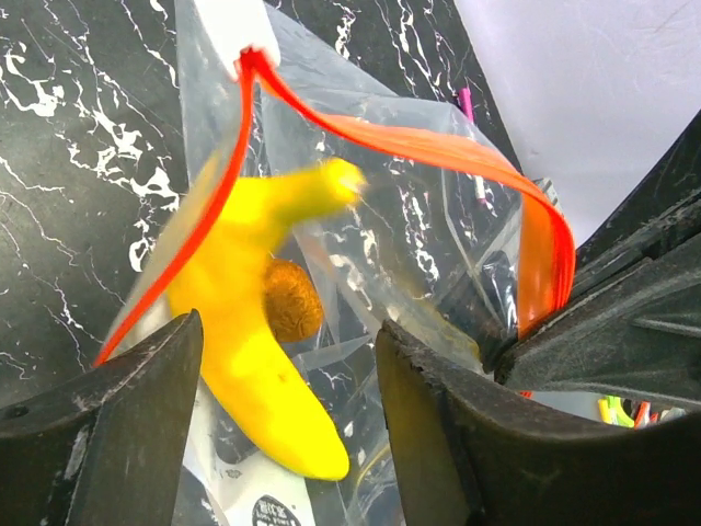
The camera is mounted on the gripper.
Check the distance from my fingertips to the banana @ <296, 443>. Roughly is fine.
The fingertips are 86 millimeters from the banana @ <296, 443>.

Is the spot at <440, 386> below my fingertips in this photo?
Yes.

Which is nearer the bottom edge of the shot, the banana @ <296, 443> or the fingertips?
The banana @ <296, 443> is closer to the bottom edge than the fingertips.

